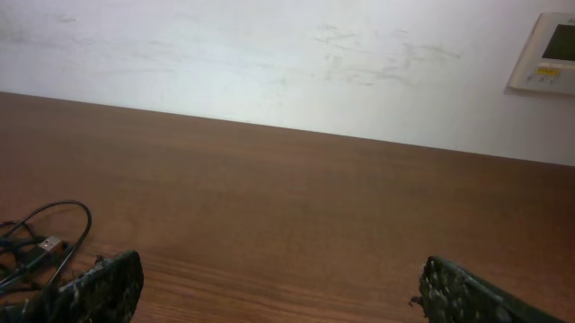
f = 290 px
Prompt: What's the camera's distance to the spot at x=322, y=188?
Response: 44.1 centimetres

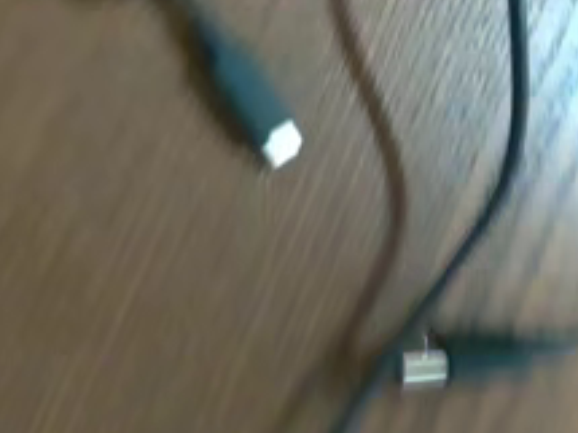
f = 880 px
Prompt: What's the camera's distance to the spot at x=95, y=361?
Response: 21.1 centimetres

